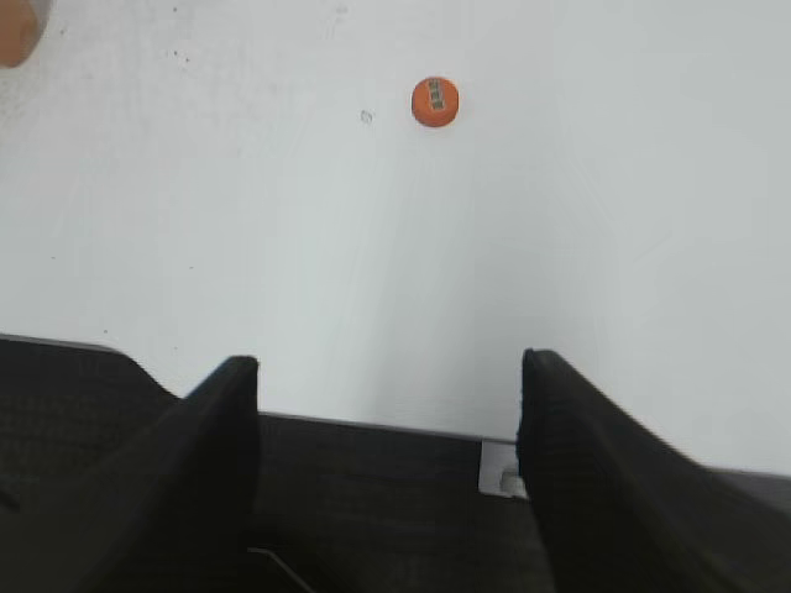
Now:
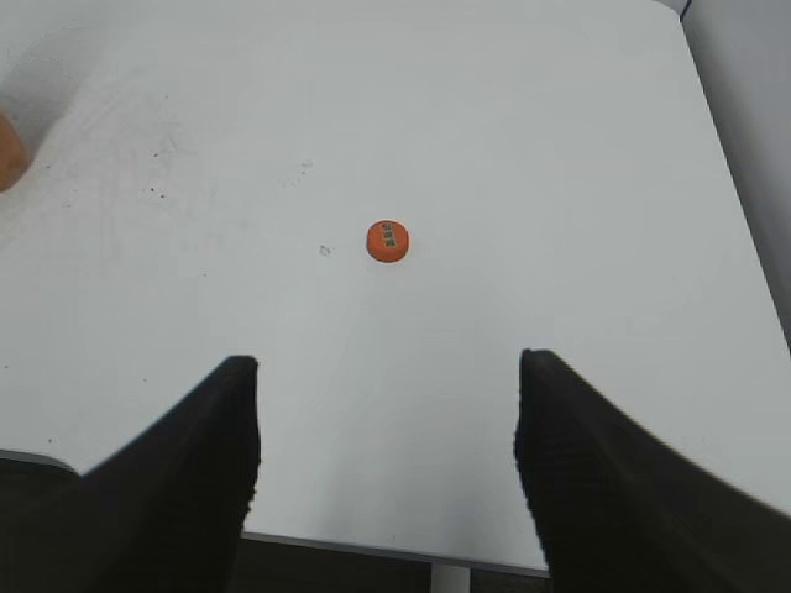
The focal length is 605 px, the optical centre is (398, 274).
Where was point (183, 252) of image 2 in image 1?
[215, 125]
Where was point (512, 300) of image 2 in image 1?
[576, 166]
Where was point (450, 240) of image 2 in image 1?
[507, 97]
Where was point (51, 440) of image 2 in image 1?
[107, 328]
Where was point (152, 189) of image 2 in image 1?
[175, 52]
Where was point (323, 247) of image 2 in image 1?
[363, 112]
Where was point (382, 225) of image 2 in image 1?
[429, 83]
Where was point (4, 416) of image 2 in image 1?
[59, 306]
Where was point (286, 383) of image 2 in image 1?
[332, 267]
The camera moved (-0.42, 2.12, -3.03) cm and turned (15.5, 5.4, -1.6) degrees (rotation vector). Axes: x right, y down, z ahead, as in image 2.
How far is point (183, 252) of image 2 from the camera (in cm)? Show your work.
In image 1: (215, 125)
Lens distortion: small
Corrected for the turn = (215, 125) rotated by (-15.5, -5.4, 1.6) degrees = (159, 284)
Shift in y = 284 - 252 = 32 px
Pixels from centre = 284 - 274 = 10 px
Depth = (focal length × move down - pixels from centre × move ahead) / shift = (605 × 2.12 - 10 × (-3.03)) / 32 = (1282.6 - (-30.3)) / 32 = 1312.9 / 32 = 41.0 cm
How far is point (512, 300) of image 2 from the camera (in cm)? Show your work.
In image 1: (576, 166)
Lens distortion: small
Corrected for the turn = (576, 166) rotated by (-15.5, -5.4, 1.6) degrees = (514, 336)
Shift in y = 336 - 300 = 36 px
Pixels from centre = 336 - 274 = 62 px
Depth = (focal length × move down - pixels from centre × move ahead) / shift = (605 × 2.12 - 62 × (-3.03)) / 36 = (1282.6 - (-187.86)) / 36 = 1470.46 / 36 = 40.8 cm
